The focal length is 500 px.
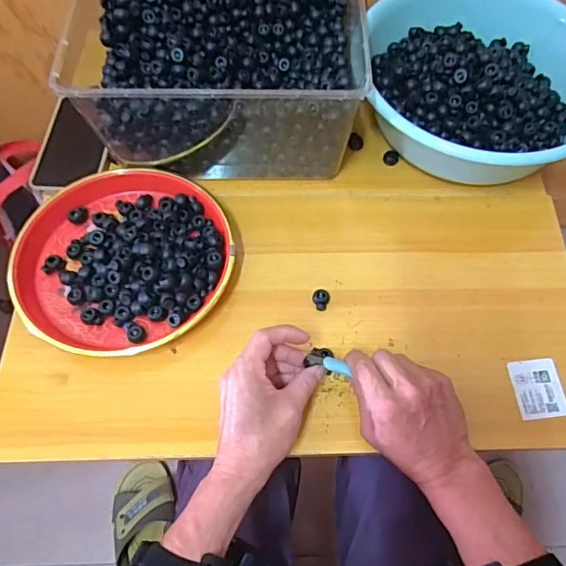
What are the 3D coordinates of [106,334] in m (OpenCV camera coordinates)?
(-0.174, 0.051, 0.506)

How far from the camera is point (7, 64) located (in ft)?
2.52

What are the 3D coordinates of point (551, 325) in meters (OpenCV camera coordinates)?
(0.279, 0.044, 0.493)

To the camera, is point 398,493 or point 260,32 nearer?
point 398,493

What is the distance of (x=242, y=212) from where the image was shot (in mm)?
577

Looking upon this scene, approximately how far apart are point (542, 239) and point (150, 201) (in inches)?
17.16

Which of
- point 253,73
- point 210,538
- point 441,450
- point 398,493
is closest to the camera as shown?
point 210,538

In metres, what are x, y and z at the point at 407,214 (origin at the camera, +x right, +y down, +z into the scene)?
(0.141, -0.077, 0.555)

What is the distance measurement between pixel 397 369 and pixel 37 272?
38.0cm

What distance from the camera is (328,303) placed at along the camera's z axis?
0.52 metres

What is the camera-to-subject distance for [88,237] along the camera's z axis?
0.54m

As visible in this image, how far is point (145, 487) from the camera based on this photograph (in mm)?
832

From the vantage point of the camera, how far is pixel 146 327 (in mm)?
507

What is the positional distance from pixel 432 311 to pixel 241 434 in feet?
0.78

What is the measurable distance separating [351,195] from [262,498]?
342 mm

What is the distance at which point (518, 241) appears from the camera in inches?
20.93

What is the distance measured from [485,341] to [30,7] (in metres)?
0.69

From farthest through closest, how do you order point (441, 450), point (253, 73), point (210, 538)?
point (253, 73), point (441, 450), point (210, 538)

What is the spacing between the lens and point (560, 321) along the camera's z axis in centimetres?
49.3

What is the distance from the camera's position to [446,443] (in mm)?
405

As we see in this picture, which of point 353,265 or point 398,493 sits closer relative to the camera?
point 398,493

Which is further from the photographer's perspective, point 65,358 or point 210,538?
point 65,358

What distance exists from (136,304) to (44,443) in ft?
0.49
